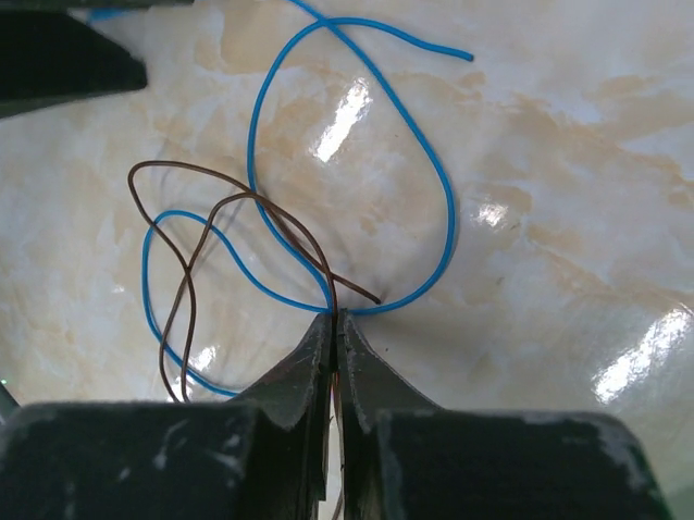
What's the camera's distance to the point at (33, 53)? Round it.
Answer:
approximately 6 in
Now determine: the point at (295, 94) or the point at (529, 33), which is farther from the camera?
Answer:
the point at (295, 94)
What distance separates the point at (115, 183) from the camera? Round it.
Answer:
approximately 7 in
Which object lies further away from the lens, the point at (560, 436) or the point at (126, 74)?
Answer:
the point at (126, 74)
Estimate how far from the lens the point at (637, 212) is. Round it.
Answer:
approximately 4 in
